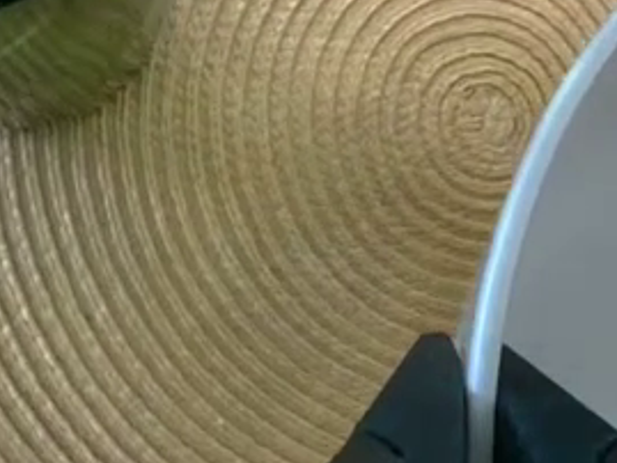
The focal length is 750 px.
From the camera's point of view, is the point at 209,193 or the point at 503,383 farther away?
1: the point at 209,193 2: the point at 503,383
1
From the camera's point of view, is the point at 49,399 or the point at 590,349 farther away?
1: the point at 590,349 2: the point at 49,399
2
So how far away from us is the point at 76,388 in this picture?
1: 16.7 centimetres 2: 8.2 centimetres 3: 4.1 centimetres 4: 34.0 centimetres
1
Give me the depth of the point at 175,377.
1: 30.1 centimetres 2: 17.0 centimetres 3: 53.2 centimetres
2
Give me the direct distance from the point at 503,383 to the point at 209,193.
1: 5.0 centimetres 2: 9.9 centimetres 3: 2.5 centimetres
2
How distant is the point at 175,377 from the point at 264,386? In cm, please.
2.0 centimetres
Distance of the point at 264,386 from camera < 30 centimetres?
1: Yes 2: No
1
